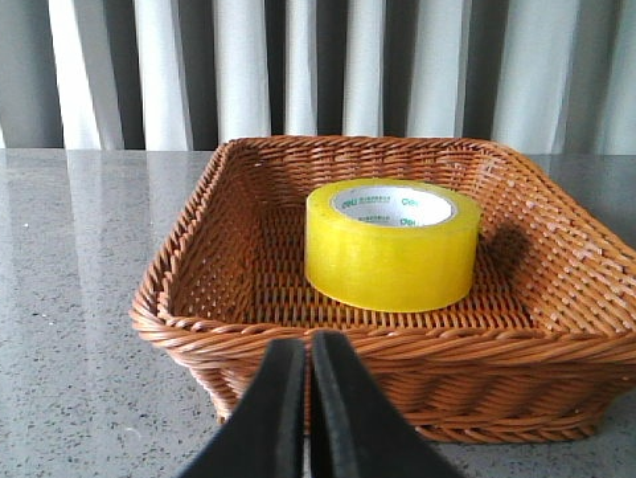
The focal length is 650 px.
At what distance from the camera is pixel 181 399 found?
327 millimetres

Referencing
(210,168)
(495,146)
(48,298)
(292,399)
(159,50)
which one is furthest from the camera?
(159,50)

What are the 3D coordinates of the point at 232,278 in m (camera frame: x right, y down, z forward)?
(-0.052, 0.024, 0.394)

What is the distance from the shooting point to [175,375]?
1.133 feet

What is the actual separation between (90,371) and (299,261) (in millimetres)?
160

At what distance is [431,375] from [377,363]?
0.025m

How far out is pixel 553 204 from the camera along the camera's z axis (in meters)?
0.416

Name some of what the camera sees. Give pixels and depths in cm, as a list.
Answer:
- brown wicker basket (425,356): 25.2 cm

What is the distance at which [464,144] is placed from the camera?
1.806 feet

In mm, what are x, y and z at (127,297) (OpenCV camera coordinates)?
(-124, 38, 425)

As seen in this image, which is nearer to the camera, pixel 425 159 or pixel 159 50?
pixel 425 159

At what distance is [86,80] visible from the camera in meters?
0.725

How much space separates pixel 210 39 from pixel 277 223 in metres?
0.338

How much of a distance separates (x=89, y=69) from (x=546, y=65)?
0.518 metres

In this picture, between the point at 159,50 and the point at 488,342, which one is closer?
the point at 488,342

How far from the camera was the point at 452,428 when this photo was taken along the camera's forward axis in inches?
11.72

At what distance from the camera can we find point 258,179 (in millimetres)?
546

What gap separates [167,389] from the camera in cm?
33.3
